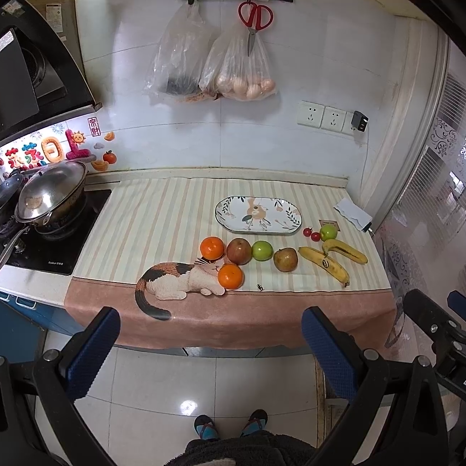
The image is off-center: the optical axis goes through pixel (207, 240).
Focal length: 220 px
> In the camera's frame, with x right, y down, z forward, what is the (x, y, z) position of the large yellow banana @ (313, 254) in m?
[0.292, 0.031, 0.580]
